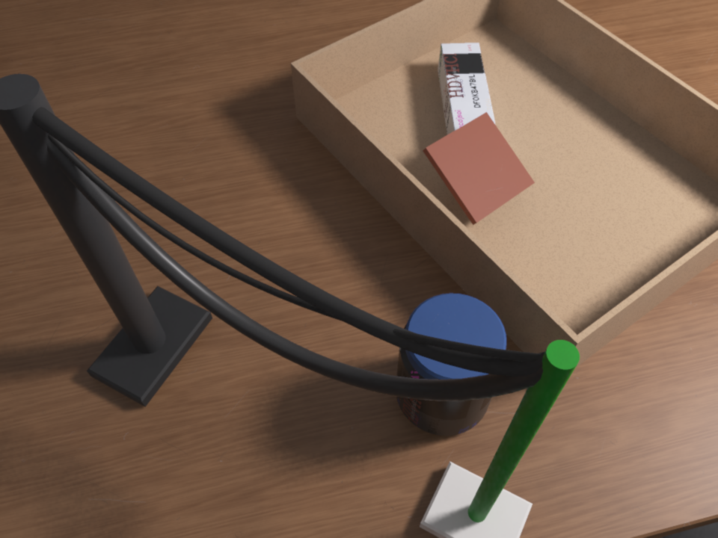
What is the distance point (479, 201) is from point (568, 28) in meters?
0.271

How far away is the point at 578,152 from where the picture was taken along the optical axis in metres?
0.728

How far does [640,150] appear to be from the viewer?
2.390 feet

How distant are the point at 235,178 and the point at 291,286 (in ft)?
1.230

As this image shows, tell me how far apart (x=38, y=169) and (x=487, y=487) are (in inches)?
13.16

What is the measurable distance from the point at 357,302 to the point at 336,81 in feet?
0.889

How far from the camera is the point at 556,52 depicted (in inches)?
31.40

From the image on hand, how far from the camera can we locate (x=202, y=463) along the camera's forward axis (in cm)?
54.6

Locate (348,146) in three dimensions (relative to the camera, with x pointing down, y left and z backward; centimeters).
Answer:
(-12.3, 1.0, -68.5)

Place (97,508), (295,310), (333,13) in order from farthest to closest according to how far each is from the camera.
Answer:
(333,13) > (295,310) > (97,508)

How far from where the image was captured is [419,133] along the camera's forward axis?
0.744 meters

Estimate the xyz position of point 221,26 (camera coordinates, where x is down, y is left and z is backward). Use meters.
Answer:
(-0.303, 0.172, -0.852)

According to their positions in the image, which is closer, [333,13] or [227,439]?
[227,439]

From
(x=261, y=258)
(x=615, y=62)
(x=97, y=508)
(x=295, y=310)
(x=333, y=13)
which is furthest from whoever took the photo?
(x=333, y=13)

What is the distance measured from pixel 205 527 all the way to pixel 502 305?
0.300 meters

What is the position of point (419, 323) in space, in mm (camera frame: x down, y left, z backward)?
(40, -44, -497)

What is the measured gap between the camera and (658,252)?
655 millimetres

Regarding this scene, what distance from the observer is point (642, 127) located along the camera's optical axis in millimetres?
748

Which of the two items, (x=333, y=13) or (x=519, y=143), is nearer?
(x=519, y=143)

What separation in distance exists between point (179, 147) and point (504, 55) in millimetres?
395

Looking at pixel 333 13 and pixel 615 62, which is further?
pixel 333 13

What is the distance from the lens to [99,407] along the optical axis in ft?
1.879

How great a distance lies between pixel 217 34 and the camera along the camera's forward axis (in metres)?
0.843
